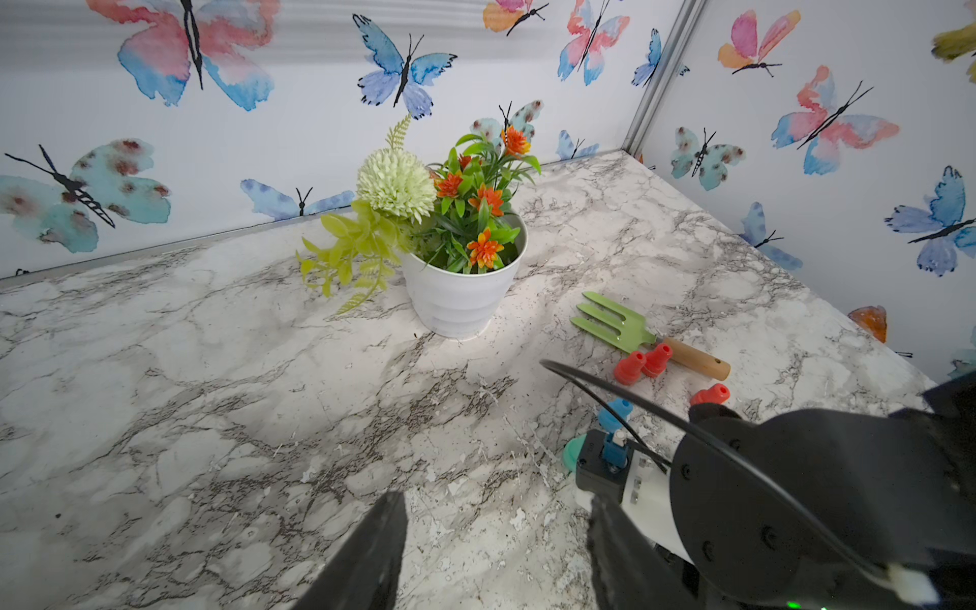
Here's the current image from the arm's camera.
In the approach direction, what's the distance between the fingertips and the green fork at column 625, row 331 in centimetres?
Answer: 32cm ahead.
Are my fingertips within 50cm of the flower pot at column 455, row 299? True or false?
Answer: True.
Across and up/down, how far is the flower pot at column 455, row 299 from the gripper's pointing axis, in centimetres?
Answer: Shift 3cm to the left and 5cm down.
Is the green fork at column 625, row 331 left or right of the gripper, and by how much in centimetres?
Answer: That's 17cm to the right.
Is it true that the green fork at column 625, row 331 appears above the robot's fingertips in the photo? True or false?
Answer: True.
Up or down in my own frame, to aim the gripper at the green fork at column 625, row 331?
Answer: Move the gripper down.
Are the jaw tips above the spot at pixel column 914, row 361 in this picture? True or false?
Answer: False.
